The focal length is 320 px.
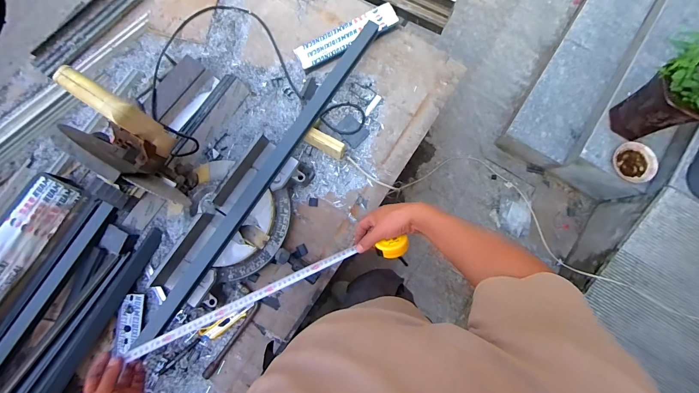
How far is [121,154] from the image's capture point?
1.985 feet

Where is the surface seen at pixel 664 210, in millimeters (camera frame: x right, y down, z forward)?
(1199, 51, 1224)

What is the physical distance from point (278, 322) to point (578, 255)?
4.582 feet

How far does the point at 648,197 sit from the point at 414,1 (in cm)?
121.8

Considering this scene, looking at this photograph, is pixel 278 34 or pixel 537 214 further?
pixel 537 214

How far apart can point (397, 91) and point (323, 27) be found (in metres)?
0.323

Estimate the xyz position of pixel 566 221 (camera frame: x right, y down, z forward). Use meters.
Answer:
(1.070, 0.124, 1.583)

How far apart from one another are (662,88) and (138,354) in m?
1.708

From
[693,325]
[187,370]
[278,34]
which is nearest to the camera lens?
[187,370]

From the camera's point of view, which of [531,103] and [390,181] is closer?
[390,181]

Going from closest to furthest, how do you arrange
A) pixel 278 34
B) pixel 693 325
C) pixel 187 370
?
pixel 187 370 < pixel 278 34 < pixel 693 325

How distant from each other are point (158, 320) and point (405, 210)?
69.2 cm

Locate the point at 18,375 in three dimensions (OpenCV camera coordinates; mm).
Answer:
(-877, 475, 852)

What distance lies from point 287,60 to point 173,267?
693 millimetres

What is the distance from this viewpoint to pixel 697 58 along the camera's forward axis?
101.8 centimetres

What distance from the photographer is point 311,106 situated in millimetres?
886

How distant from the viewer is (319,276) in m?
0.886

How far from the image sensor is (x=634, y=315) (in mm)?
1293

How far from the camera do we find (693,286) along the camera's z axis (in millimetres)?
1244

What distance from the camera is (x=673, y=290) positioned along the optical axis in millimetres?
1259

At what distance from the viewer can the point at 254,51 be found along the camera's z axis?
40.24 inches

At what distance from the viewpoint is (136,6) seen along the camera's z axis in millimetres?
1027
